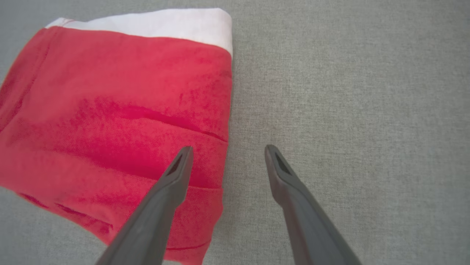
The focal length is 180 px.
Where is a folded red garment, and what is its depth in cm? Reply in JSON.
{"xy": [117, 110], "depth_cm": 12.4}
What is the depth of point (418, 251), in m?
0.117
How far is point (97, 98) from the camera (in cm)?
12.3
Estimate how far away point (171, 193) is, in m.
0.078
